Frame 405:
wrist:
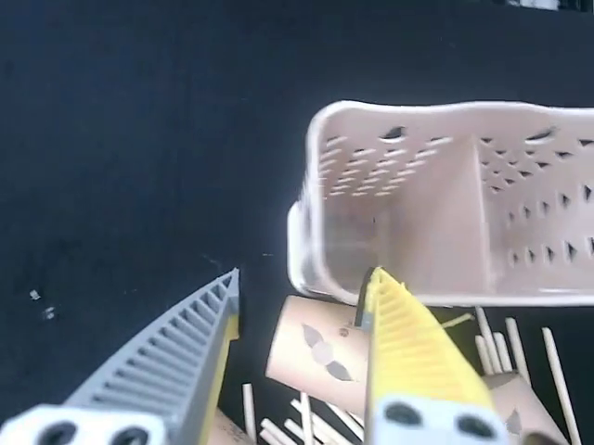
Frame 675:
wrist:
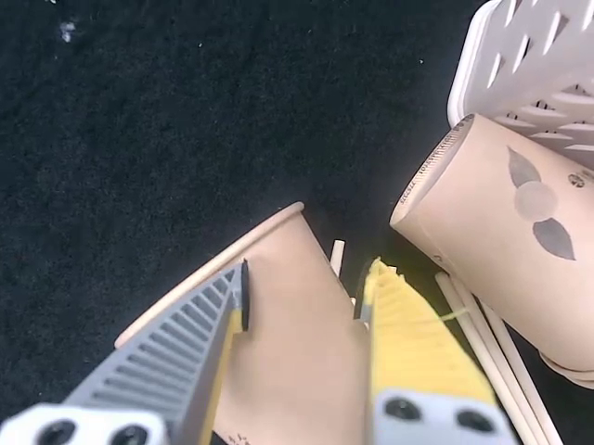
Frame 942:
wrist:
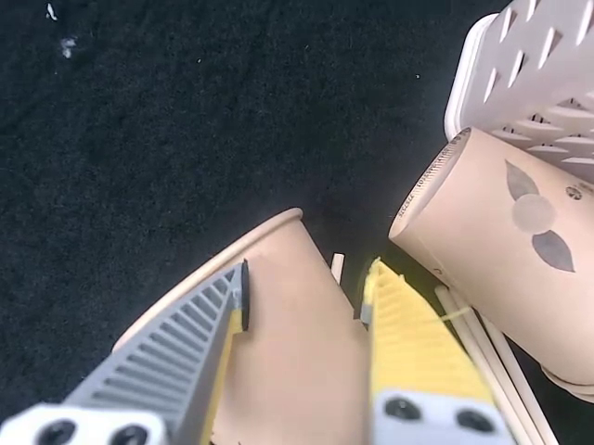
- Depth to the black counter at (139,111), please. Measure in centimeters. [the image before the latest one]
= 17.7
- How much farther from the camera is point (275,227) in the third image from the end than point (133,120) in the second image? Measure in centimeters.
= 13.6
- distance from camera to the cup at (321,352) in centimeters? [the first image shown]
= 25.0
